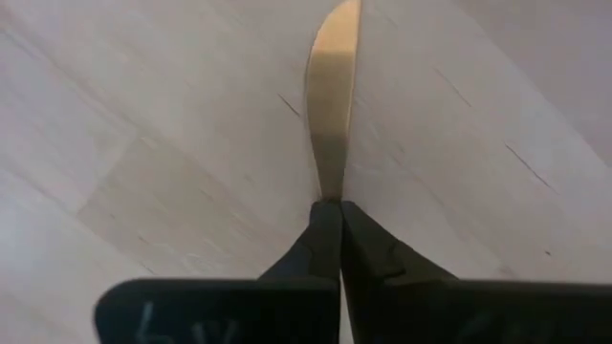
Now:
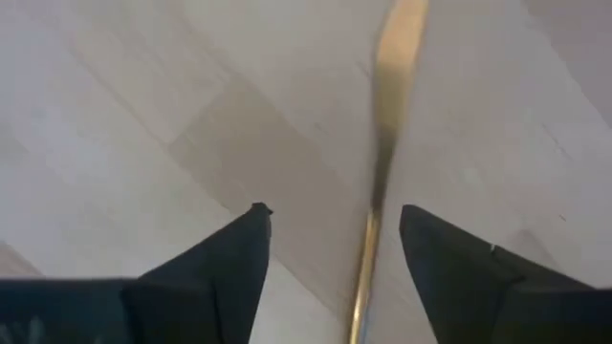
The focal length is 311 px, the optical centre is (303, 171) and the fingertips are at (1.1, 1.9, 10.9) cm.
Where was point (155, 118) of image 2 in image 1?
[55, 183]
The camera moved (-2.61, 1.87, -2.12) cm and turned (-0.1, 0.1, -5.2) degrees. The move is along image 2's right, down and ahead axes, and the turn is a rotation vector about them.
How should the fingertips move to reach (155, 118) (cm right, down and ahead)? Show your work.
Same point in image 1: (55, 183)
Lens distortion: small
Corrected for the turn = (55, 183) rotated by (0.1, -0.1, 5.2) degrees = (54, 160)
Parallax in x = 54 - 155 = -101 px
Pixels from centre = 54 - 303 = -249 px
Depth = (focal length * move right - pixels from centre * move ahead) / parallax = (311 * (-2.61) - (-249) * (-2.12)) / (-101) = (-811.71 - 527.88) / (-101) = -1339.59 / (-101) = 13.3 cm
Right of the camera = (x - centre x) * depth / focal length = (155 - 303) * 13.3 / 311 = -6.3 cm
Down from the camera = (y - centre y) * depth / focal length = (118 - 171) * 13.3 / 311 = -2.3 cm
From the fingertips = (right, down, depth) - fingertips = (-6.3, -2.3, 13.3) - (1.1, 1.9, 10.9) = (-7.4, -4.2, 2.4) cm
Between the fingers? no
